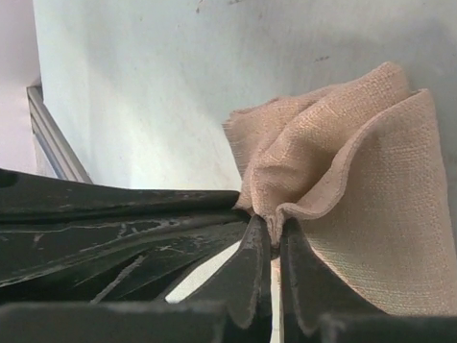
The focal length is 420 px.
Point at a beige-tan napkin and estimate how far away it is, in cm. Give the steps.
Position in the image: (335, 146)
Edges: (260, 215), (445, 185)
Apparent size = sqrt((445 - 260)**2 + (215 - 185)**2) = 187 px
Physical size ~ 5.7 cm
Distance = focal length * physical size / apparent size = 420 * 5.7 / 187 = 12.8 cm
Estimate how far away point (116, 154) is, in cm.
36.4
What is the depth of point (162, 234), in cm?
13.7
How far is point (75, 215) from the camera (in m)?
0.13
